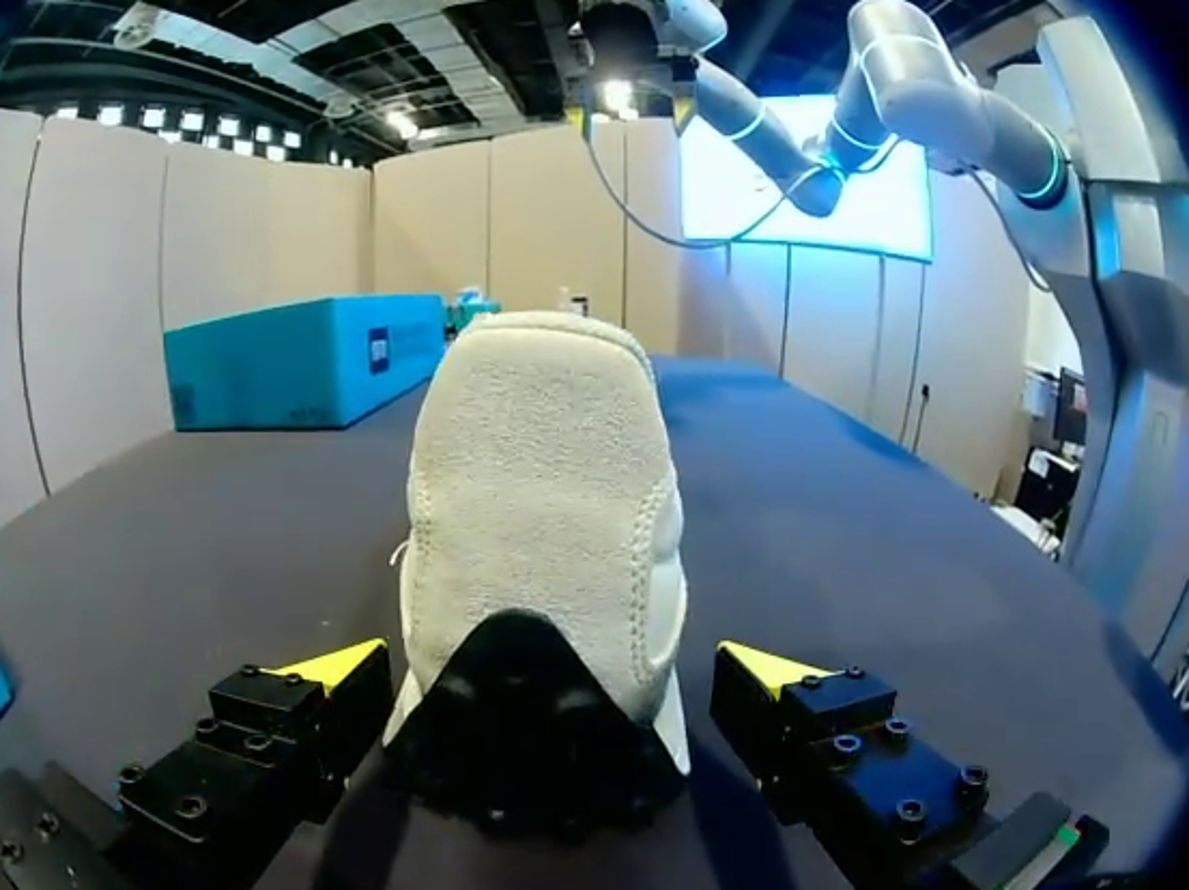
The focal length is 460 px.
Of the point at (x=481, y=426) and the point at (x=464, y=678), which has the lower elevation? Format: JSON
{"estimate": "point at (x=464, y=678)"}
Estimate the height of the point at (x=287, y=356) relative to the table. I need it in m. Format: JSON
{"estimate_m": 0.083}
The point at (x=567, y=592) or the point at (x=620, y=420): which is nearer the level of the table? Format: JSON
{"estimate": "point at (x=567, y=592)"}
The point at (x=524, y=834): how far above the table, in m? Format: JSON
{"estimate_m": 0.000}
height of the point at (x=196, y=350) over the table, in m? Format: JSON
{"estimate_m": 0.105}
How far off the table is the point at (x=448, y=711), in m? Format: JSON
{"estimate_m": 0.059}
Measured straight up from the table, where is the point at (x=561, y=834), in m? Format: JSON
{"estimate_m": 0.000}
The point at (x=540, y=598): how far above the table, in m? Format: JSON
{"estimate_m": 0.079}
